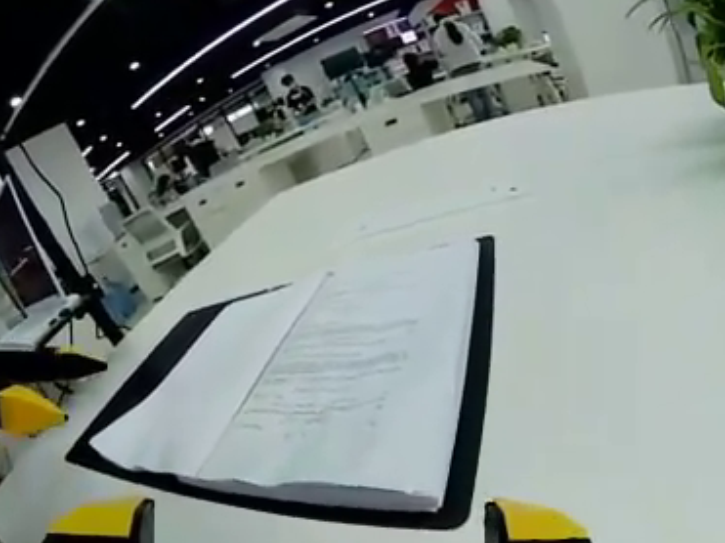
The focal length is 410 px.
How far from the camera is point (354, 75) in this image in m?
5.08

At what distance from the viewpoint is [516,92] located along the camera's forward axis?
171.47 inches

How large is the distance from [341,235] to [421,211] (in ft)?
0.44

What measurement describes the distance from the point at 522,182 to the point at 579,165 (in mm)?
96

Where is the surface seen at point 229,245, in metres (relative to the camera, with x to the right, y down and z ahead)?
(-0.313, -0.068, 0.950)

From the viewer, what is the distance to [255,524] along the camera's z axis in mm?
219

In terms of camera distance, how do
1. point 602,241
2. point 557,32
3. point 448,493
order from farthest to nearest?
point 557,32 → point 602,241 → point 448,493

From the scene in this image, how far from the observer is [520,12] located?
5.64 metres

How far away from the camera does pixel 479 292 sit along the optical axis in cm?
35.3

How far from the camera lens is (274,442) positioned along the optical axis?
267 millimetres

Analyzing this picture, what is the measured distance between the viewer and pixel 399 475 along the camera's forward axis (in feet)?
0.65

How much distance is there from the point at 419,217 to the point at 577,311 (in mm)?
324

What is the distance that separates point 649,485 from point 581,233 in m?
0.27

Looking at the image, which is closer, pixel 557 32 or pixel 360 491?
pixel 360 491

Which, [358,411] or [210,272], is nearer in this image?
[358,411]

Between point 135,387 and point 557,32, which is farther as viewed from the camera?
point 557,32

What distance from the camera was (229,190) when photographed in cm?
281.1

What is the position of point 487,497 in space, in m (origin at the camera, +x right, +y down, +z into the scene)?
(0.068, 0.112, 0.183)

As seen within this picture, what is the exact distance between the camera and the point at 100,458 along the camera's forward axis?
0.35 m

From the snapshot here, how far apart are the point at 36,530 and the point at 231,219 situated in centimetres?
274.3

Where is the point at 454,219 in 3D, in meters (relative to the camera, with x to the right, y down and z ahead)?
(0.118, -0.068, 0.521)

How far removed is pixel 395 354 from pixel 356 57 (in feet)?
18.78

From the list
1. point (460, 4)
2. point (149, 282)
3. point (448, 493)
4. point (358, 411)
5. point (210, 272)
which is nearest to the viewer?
point (448, 493)
